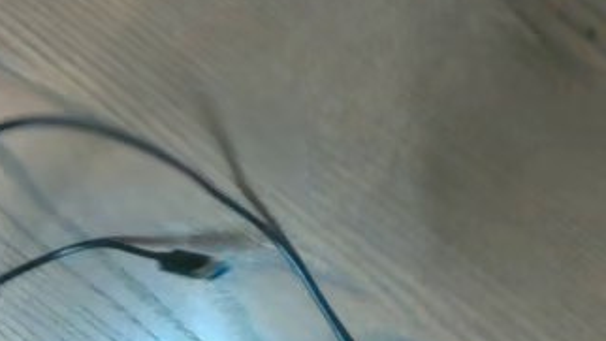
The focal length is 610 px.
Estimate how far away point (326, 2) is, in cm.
37.1
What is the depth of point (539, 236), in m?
0.353
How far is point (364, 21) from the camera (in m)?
0.369
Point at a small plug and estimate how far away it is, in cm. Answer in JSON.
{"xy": [189, 264], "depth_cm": 35.6}
